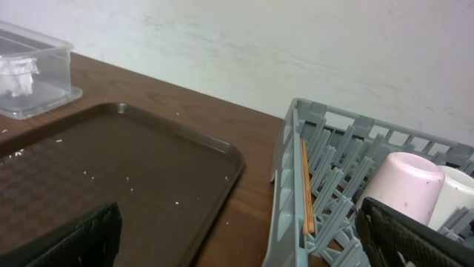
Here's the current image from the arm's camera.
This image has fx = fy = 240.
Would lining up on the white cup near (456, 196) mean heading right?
yep
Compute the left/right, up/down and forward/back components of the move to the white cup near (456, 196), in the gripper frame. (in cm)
27.2 centimetres right / 12.2 centimetres down / 16.5 centimetres forward
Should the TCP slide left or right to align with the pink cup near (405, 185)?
right
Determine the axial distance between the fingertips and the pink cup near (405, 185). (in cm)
14.0 centimetres
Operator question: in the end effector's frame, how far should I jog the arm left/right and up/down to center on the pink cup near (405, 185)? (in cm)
18.3 centimetres right / 8.8 centimetres down
